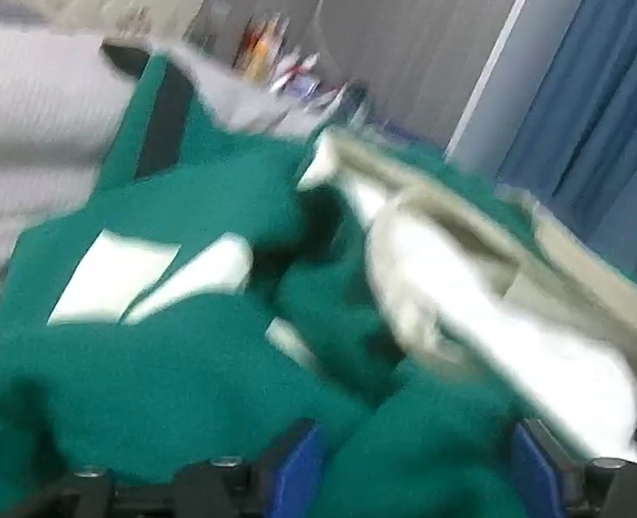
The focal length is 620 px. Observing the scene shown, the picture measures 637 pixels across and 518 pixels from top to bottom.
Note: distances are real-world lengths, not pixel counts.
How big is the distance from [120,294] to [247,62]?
0.912 meters

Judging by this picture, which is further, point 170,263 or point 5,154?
point 5,154

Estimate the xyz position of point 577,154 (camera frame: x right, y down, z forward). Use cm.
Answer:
(83.9, -35.4, 189.1)

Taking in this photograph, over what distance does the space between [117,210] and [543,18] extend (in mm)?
1372

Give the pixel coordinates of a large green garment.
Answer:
(171, 398)

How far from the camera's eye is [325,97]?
124.8 cm

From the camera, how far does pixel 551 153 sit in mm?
1905

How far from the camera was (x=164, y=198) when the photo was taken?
33.0 centimetres

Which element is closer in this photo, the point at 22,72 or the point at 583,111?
the point at 22,72

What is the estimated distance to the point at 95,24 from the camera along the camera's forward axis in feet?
2.707

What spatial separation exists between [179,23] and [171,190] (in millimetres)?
760

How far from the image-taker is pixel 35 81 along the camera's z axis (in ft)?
1.294

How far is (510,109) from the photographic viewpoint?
5.278 feet

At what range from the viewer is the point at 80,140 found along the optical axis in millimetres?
422

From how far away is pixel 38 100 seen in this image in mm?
390

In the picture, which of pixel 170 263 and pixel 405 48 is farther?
pixel 405 48

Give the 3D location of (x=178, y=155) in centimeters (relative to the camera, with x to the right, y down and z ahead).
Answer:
(-10.5, -7.7, 45.3)

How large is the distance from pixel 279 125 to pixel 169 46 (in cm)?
14.1
